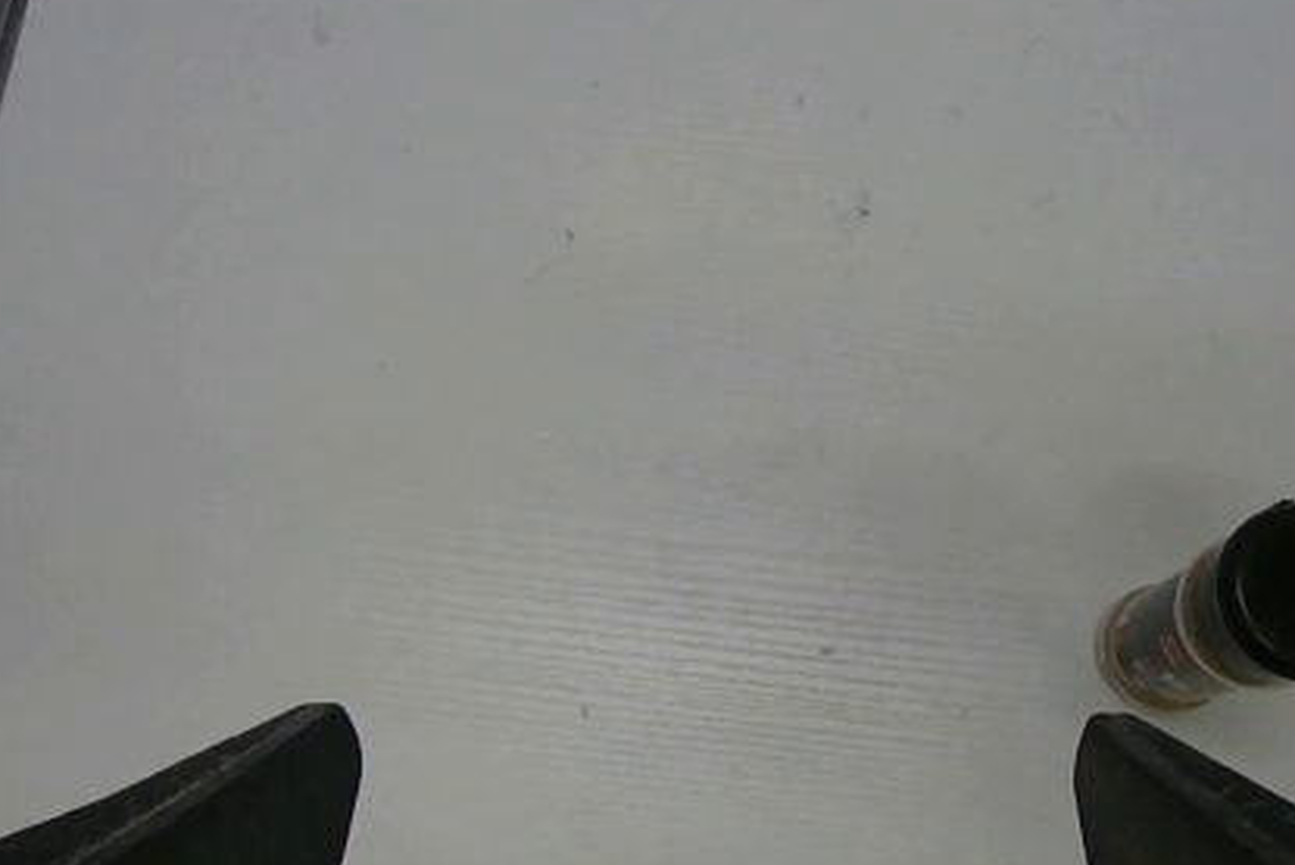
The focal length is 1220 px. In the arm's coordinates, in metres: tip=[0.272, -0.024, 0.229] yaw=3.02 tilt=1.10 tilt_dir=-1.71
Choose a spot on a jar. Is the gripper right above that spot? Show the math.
Jar: pixel (1259, 604)
Spot straight below the gripper: (716, 813)
Gap right in the image ≈ 0.120 m
Gap up in the image ≈ 0.041 m
Image right, in the arm's axes = (cos(yaw), sin(yaw)) = (cos(3.02), sin(3.02)) = (-0.993, 0.121)
Image up, in the arm's axes = (-sin(yaw), cos(yaw)) = (-0.121, -0.993)
Move = gap right × image right + gap up × image up = 0.120 × (-0.993, 0.121) + 0.041 × (-0.121, -0.993) = (-0.124, -0.026) m
Target = tip + move = (0.272, -0.024) + (-0.124, -0.026) = (0.148, -0.050) m
Length of the move = √((-0.124)² + (-0.026)²) = 0.127 m
Lined up (within 0.02 m)? 0.127 ≥ 0.02, so no
